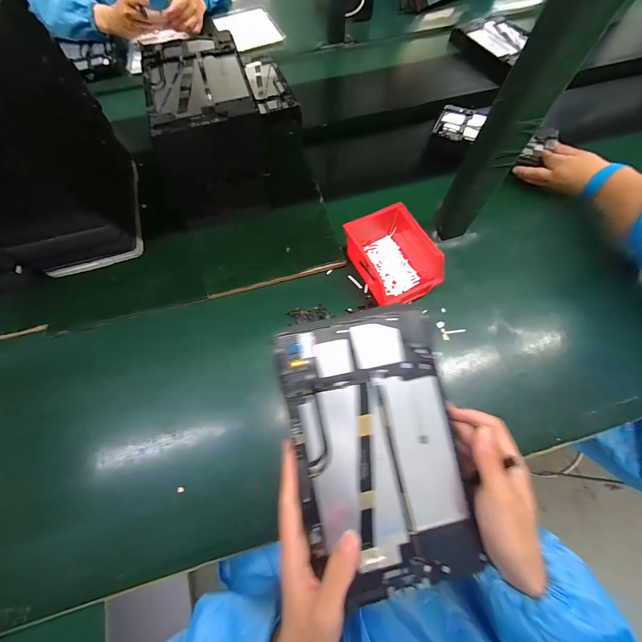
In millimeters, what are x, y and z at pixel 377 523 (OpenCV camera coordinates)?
(50, 182, 248)

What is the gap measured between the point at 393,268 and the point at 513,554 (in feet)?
1.240

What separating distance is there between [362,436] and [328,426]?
1.28 inches

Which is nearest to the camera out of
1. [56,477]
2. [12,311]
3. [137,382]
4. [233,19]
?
[12,311]

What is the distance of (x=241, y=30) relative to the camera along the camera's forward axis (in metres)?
0.829

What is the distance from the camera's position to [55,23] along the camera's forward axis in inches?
29.22

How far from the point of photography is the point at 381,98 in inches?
41.38

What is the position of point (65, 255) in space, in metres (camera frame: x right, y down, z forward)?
(-0.422, -0.108, 0.457)

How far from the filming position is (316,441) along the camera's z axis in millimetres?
251

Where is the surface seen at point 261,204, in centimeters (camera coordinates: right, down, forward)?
(-10.9, -21.1, 50.1)

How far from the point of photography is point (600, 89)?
40.05 inches

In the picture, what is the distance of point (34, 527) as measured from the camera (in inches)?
18.67

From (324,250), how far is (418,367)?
0.293m

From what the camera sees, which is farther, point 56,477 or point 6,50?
point 56,477

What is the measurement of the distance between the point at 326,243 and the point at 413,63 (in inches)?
34.49

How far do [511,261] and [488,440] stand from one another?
481 mm

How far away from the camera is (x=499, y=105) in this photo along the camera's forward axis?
0.321 meters

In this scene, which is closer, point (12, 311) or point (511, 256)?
point (12, 311)

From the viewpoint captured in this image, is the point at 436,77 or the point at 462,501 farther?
the point at 436,77

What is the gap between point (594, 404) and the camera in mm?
394

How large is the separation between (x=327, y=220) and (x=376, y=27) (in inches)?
33.71

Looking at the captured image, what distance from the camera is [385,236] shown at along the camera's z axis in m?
0.496

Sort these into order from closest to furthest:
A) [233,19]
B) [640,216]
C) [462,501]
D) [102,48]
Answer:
[462,501] < [640,216] < [102,48] < [233,19]
